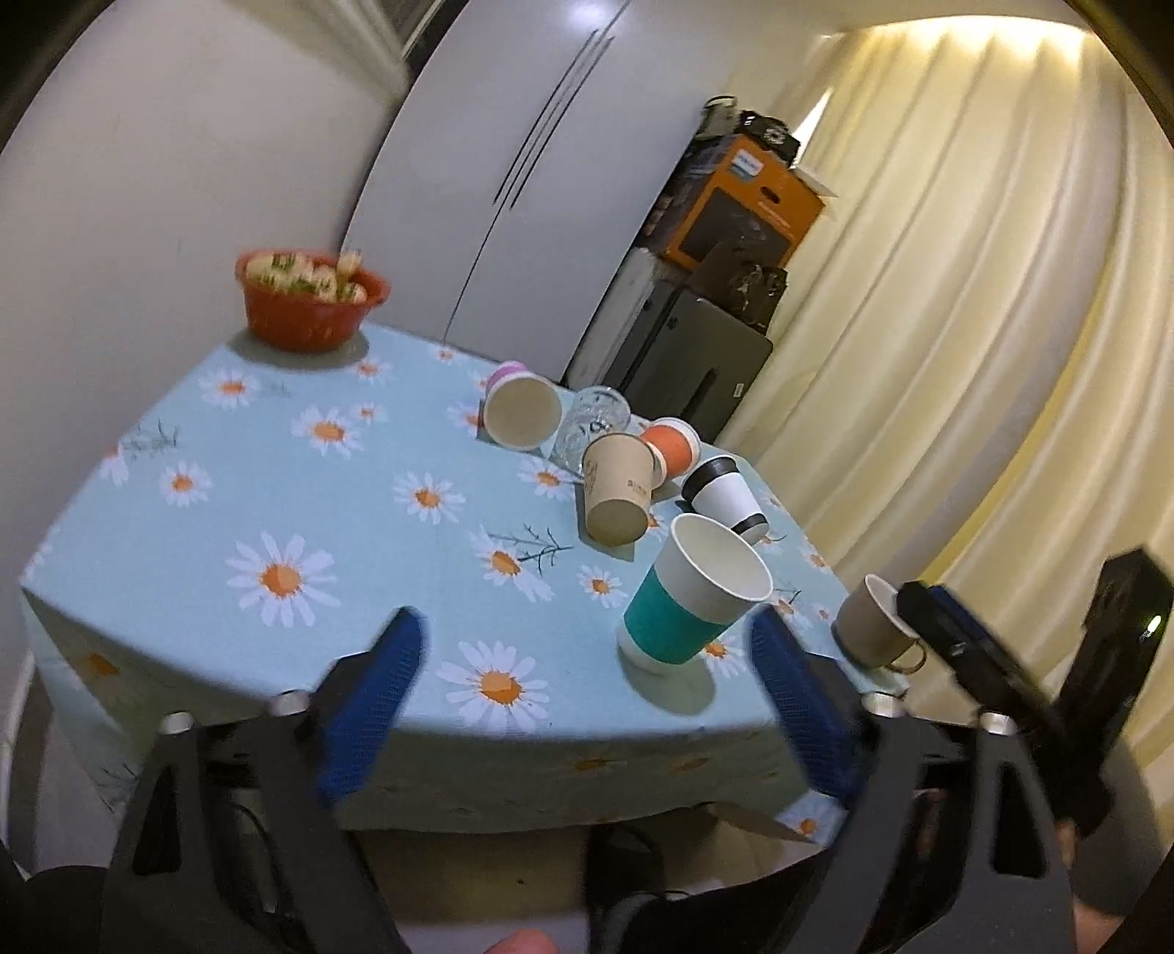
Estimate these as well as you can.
Which direction should the beige mug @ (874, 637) be nudged, right or left, to bring it sideways toward the teal-banded paper cup in the picture?
A) right
B) left
Answer: B
If the camera rolled a half turn around its lens axis, which side of the image would the beige mug be on, left or right?
A) left
B) right
Answer: A
